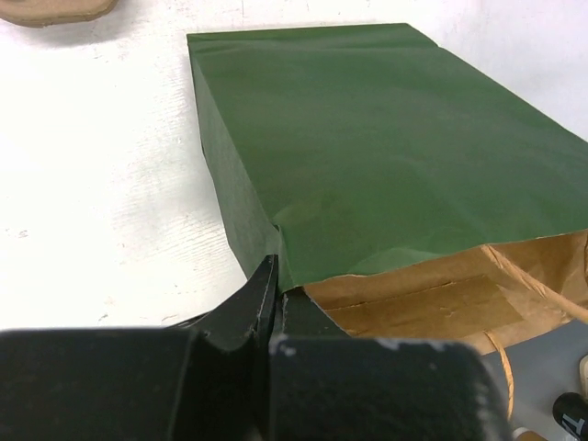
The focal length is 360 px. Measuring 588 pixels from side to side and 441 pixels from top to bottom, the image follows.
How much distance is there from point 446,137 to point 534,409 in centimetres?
66.1

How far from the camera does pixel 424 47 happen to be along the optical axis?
0.326 metres

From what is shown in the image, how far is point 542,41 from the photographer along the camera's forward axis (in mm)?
474

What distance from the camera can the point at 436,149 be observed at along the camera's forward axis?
193 millimetres

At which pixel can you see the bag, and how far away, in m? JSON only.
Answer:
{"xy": [387, 156], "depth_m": 0.184}

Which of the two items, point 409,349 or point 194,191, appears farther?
point 194,191

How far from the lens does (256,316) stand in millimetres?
86

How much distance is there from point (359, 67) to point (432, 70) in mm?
58

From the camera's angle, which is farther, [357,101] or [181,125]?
[181,125]

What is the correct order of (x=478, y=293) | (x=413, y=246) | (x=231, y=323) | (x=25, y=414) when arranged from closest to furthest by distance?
(x=25, y=414), (x=231, y=323), (x=413, y=246), (x=478, y=293)

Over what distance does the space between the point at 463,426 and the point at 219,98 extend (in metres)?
0.234

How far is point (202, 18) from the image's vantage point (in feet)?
1.102

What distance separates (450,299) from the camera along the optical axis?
25.9 centimetres

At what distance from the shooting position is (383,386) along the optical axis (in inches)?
1.18

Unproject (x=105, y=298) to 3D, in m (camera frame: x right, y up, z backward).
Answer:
(-0.186, -0.073, -0.357)

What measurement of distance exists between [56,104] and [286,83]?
210 millimetres

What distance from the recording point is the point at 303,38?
1.124ft

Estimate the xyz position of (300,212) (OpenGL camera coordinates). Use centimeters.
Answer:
(0.3, 0.5, -14.0)
